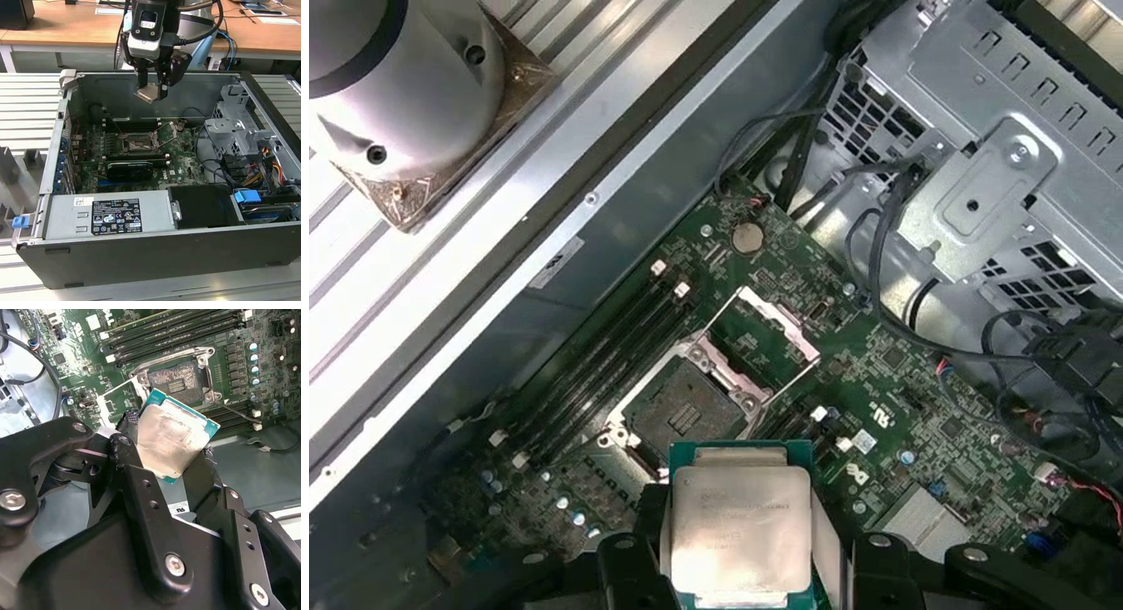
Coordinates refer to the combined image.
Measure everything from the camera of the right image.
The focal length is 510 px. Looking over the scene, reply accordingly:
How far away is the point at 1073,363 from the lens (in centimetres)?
25.1

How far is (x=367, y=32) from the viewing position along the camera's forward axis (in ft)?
0.84

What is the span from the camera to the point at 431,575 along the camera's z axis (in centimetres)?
29.0

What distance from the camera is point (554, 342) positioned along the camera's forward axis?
1.061ft

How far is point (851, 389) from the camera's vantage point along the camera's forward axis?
327mm

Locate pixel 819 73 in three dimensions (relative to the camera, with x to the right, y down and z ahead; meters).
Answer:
(0.071, -0.157, 0.334)

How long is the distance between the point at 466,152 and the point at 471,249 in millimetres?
68

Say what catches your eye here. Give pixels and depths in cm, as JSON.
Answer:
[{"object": "cpu cover", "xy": [783, 321], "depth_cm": 32.7}, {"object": "metal drive cage", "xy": [1001, 165], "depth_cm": 25.1}]

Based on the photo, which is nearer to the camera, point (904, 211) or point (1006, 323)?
point (904, 211)

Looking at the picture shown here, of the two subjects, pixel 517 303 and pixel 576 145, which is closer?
pixel 517 303

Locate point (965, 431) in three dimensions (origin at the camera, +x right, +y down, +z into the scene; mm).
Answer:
(163, 78, 324)

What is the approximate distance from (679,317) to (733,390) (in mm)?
58

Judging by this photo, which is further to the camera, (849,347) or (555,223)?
(849,347)

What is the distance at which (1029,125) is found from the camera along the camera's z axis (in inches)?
9.92

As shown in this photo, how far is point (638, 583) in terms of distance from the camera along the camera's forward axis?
94mm

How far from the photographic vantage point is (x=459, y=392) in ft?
0.85

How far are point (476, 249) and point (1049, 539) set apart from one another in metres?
0.42

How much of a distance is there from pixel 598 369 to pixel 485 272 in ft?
0.51
